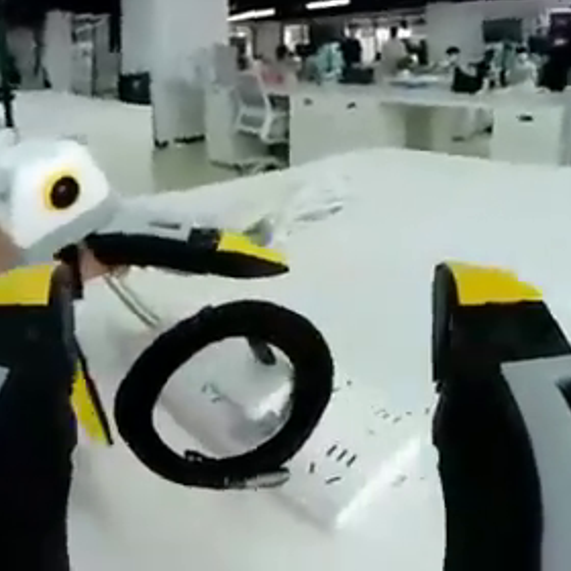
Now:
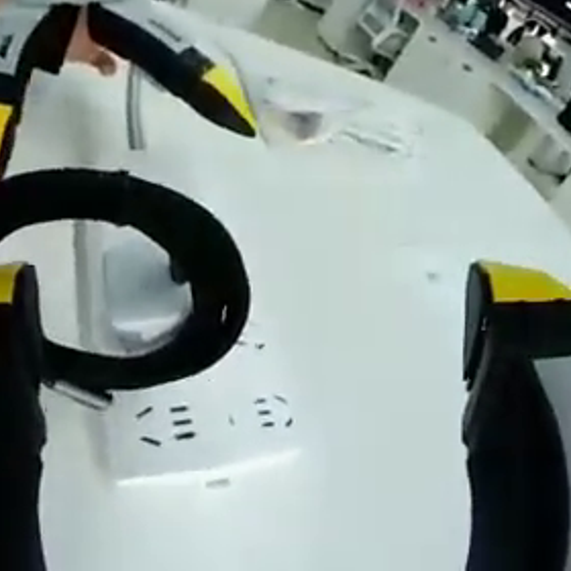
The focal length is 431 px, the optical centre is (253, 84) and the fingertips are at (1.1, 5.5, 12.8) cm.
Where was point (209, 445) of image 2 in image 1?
[368, 458]
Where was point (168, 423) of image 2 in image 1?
[333, 462]
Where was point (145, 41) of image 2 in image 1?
[151, 243]
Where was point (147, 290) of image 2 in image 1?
[259, 382]
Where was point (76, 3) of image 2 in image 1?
[74, 242]
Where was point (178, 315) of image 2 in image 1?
[287, 379]
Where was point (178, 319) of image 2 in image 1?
[289, 383]
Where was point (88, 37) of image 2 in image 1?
[97, 263]
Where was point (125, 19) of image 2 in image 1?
[125, 234]
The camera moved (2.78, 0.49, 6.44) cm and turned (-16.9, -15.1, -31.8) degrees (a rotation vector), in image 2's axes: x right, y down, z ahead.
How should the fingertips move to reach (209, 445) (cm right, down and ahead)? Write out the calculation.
In image 1: (368, 458)
Lens distortion: too large to triangulate
Depth: about 13.7 cm
Right of the camera: about -1.9 cm
Down from the camera: about 15.7 cm
From the fingertips = (right, down, depth) - fingertips = (-1.9, 15.7, 13.7) - (1.1, 5.5, 12.8) = (-3.0, 10.2, 0.9) cm
Between the fingers? no
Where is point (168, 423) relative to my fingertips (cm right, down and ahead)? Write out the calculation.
In image 1: (333, 462)
Lens distortion: too large to triangulate
Depth: about 13.9 cm
Right of the camera: about -3.6 cm
Down from the camera: about 14.5 cm
From the fingertips = (right, down, depth) - fingertips = (-3.6, 14.5, 13.9) - (1.1, 5.5, 12.8) = (-4.7, 9.0, 1.1) cm
Between the fingers? no
